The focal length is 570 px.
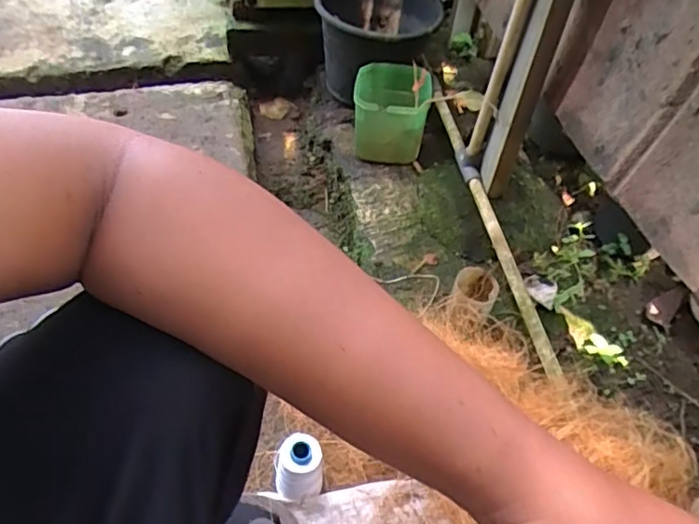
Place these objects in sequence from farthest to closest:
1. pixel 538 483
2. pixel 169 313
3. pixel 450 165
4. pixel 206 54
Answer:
pixel 206 54, pixel 450 165, pixel 169 313, pixel 538 483

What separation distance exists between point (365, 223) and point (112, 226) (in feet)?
2.658

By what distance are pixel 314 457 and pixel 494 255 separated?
1.584 feet

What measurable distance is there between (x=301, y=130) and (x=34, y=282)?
3.611ft

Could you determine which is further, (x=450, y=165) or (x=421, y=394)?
(x=450, y=165)

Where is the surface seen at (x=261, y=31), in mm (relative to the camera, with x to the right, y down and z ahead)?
(-211, -552, 1349)

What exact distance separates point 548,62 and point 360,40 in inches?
16.54

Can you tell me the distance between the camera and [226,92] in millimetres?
1288

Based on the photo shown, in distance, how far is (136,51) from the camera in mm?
1507

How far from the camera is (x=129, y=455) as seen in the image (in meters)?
0.310

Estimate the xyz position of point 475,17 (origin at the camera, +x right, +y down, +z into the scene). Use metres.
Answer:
(0.266, -0.522, 1.238)

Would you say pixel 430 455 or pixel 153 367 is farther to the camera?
pixel 153 367

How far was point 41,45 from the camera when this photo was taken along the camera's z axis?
153.5 cm

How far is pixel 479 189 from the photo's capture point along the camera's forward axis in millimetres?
998

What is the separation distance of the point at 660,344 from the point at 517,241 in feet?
0.861

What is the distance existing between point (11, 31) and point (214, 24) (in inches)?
24.87

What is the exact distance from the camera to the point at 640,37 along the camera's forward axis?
2.406 ft

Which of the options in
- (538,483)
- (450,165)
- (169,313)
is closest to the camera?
(538,483)

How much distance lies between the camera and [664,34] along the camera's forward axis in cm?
69.8

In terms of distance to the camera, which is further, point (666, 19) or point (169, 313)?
point (666, 19)

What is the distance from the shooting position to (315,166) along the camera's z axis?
1.258 metres

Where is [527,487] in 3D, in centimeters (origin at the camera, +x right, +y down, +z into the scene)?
(7.3, 9.3, 24.1)

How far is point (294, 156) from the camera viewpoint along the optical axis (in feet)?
4.253
